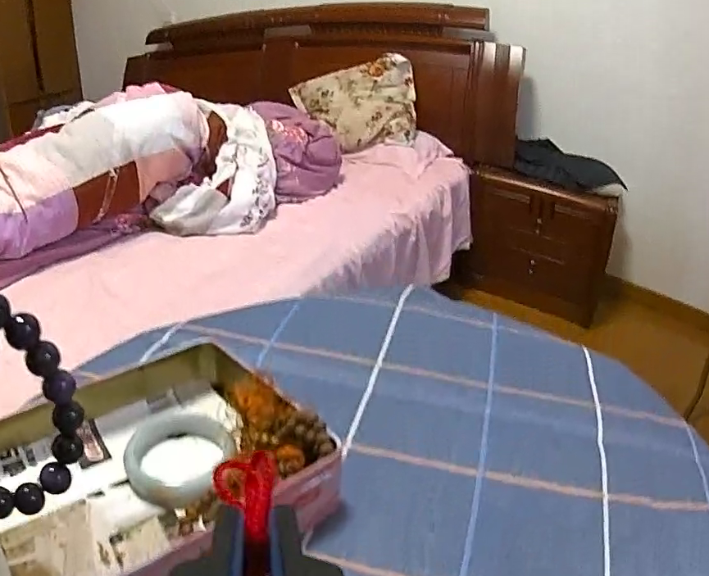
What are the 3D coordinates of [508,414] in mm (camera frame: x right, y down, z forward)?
(117, 88, 355)

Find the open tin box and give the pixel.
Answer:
(134, 572)

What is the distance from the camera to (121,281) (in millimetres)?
854

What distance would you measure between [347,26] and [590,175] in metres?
1.118

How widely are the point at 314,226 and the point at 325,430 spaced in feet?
2.957

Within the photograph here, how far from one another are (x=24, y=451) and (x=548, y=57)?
209.4 cm

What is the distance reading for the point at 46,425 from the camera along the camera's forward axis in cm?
27.3

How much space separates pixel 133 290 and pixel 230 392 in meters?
0.564

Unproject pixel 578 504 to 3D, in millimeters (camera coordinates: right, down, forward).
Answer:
(152, 128, 282)

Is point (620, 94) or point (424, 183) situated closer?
point (424, 183)

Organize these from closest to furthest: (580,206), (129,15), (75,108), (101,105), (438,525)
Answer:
1. (438,525)
2. (101,105)
3. (75,108)
4. (580,206)
5. (129,15)

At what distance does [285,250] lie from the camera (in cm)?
100.4

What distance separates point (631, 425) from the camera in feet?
1.134

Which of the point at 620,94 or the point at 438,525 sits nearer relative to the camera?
the point at 438,525

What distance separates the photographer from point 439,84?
1.798 metres

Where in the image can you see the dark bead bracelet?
(35, 400)

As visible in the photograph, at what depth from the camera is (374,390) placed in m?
0.372

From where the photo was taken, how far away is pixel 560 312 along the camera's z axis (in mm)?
1734

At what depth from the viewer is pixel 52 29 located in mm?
2523

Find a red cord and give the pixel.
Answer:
[248, 482]
